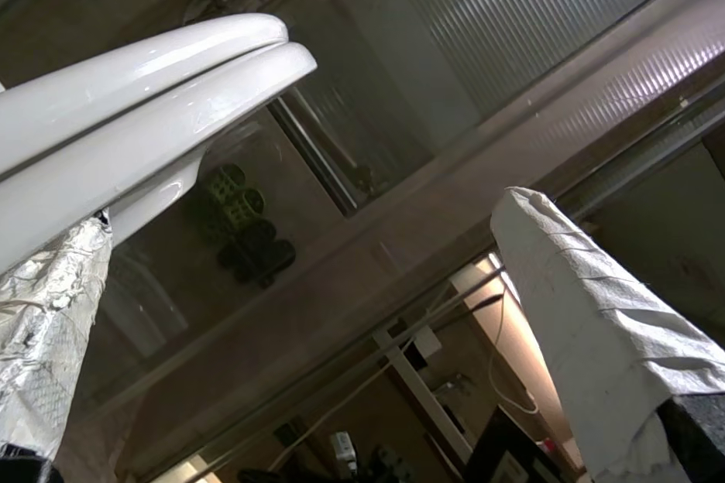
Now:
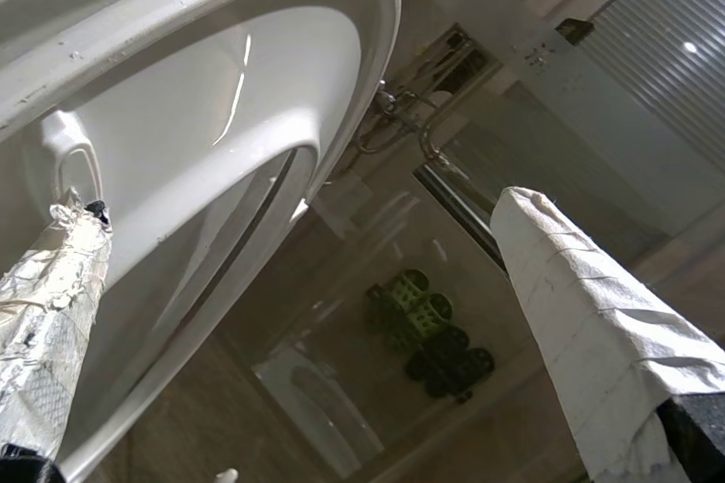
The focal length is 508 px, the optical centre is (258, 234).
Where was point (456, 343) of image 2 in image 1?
[265, 234]
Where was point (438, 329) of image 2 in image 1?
[250, 221]
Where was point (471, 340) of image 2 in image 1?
[277, 232]
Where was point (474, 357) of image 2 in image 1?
[279, 247]
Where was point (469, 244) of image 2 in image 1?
[284, 145]
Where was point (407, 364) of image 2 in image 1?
[219, 254]
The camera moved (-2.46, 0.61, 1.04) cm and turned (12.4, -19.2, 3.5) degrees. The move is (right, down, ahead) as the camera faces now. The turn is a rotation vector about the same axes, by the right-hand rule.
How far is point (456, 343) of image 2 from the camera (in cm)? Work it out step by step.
Match in image 1: (265, 234)
Lens distortion: small
With the camera's turn undone = (265, 234) rotated by (-12.4, 19.2, -3.5) degrees = (449, 344)
Shift in x = 449 - 456 = -7 px, too small to triangulate
Depth ≈ 152.7 cm
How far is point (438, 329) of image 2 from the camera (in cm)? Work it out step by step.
Match in image 1: (250, 221)
Lens distortion: small
With the camera's turn undone = (250, 221) rotated by (-12.4, 19.2, -3.5) degrees = (431, 330)
Shift in x = 431 - 438 = -7 px, too small to triangulate
Depth ≈ 153.8 cm
